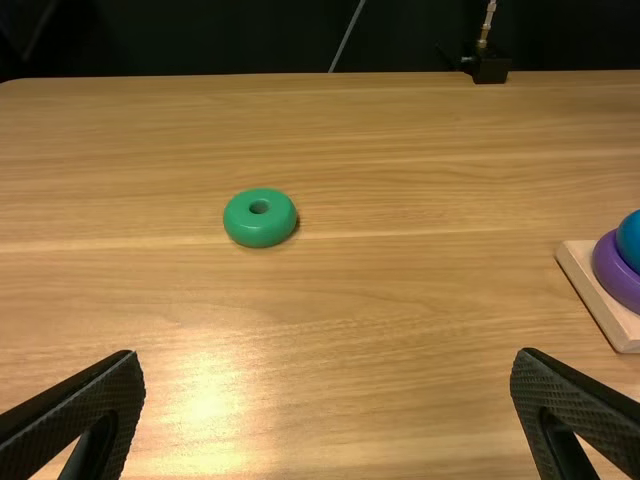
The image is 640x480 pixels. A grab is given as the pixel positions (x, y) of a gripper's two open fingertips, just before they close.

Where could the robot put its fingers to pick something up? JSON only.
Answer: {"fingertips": [[211, 229], [309, 217]]}

